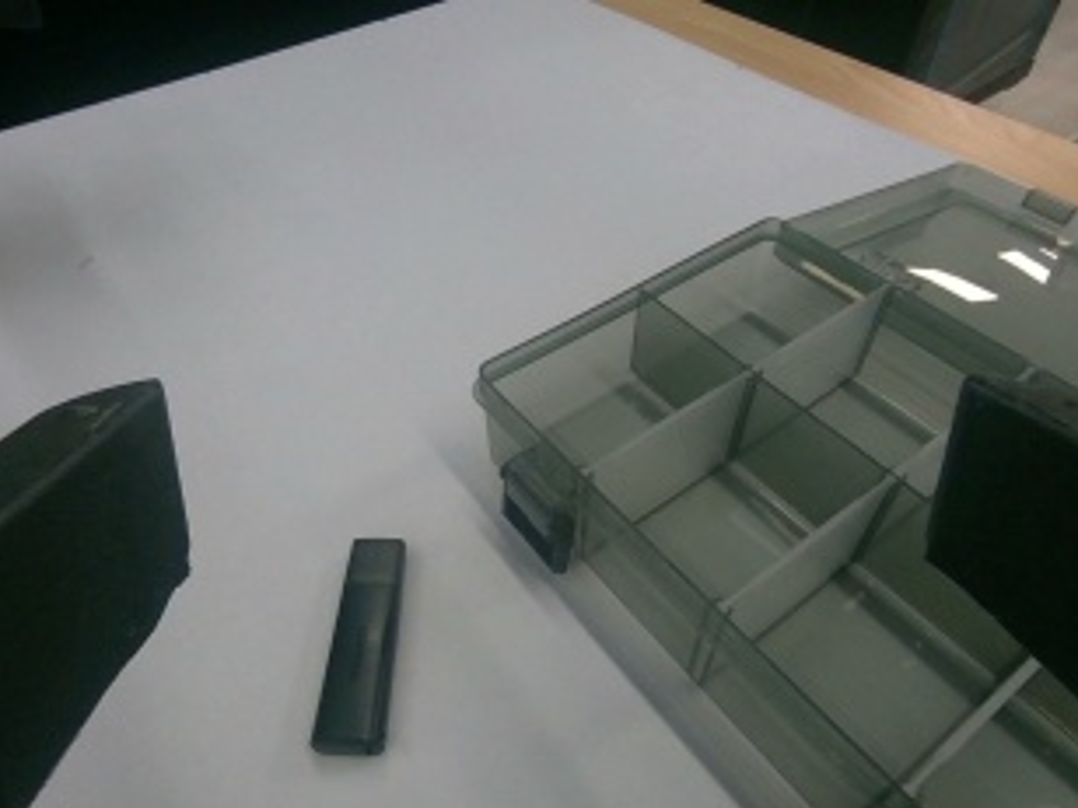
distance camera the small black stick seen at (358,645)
Around 202 millimeters.
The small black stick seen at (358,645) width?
Around 16 millimeters.
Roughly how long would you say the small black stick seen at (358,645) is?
Around 59 millimeters.
